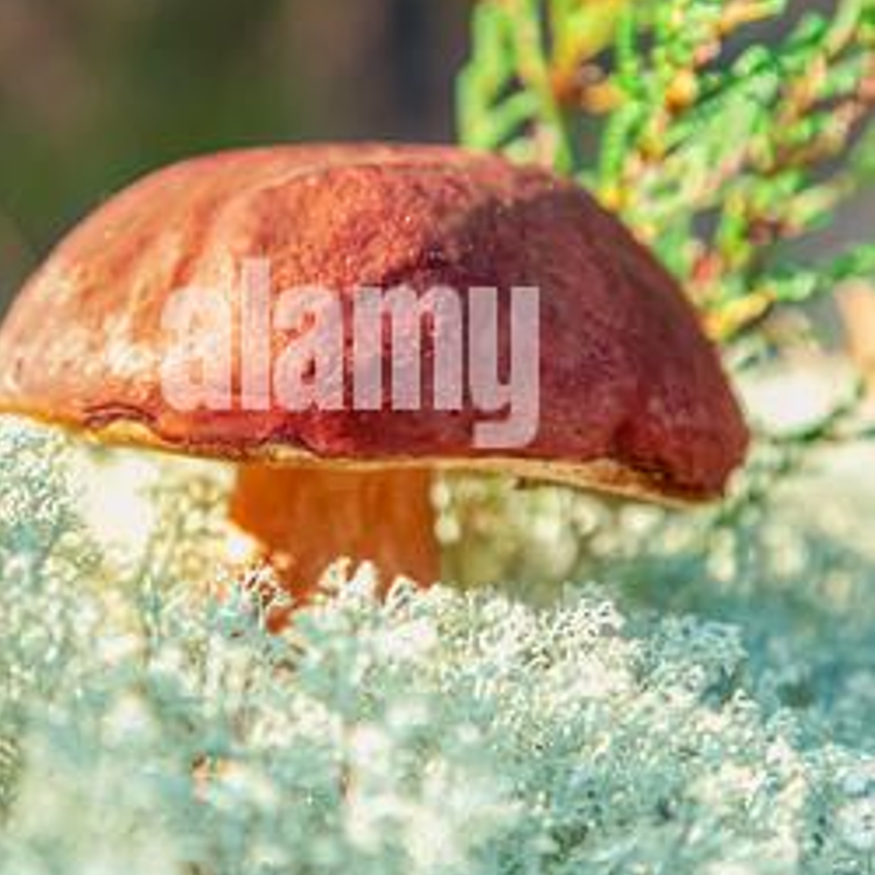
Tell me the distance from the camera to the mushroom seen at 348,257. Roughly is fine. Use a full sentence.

Seen from the camera, the mushroom seen at 348,257 lies at a depth of 25 cm.

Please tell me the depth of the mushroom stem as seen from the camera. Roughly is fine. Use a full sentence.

As far as I can tell, the mushroom stem is 28 cm from the camera.

